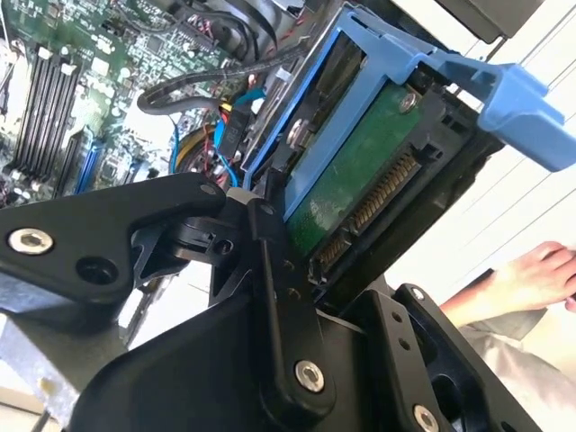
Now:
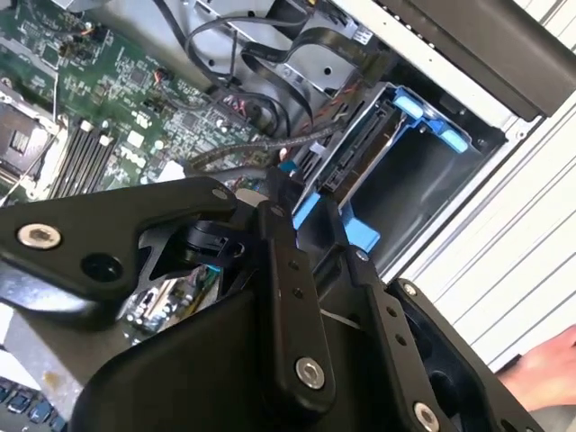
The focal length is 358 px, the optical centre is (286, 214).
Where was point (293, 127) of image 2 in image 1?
[262, 50]
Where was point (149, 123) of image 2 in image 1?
[112, 48]
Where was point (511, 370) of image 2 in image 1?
[484, 283]
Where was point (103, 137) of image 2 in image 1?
[64, 65]
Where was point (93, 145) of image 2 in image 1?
[56, 74]
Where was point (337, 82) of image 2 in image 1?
[299, 1]
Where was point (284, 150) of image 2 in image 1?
[252, 76]
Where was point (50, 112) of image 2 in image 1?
[4, 38]
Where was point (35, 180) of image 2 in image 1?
[3, 113]
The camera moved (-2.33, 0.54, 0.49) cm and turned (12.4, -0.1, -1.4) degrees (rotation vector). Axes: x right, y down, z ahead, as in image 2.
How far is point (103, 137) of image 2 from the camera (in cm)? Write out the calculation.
Match in image 1: (64, 65)
Lens distortion: small
Without the rotation = (64, 65) rotated by (-12.4, 0.1, 1.4) degrees = (81, 145)
Parallax in x = 81 − 103 = -22 px
Pixels from centre = 81 − 286 = -205 px
Depth = (focal length × move right − pixels from centre × move ahead) / parallax = (358 × (-2.33) − (-205) × 0.49) / (-22) = (-834.14 − (-100.45)) / (-22) = -733.69 / (-22) = 33.3 cm
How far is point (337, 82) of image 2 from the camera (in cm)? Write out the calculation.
Match in image 1: (299, 1)
Lens distortion: small
Without the rotation = (299, 1) rotated by (-12.4, 0.1, 1.4) degrees = (302, 96)
Parallax in x = 302 − 337 = -35 px
Pixels from centre = 302 − 286 = 16 px
Depth = (focal length × move right − pixels from centre × move ahead) / parallax = (358 × (-2.33) − 16 × 0.49) / (-35) = (-834.14 − 7.84) / (-35) = -841.98 / (-35) = 24.1 cm
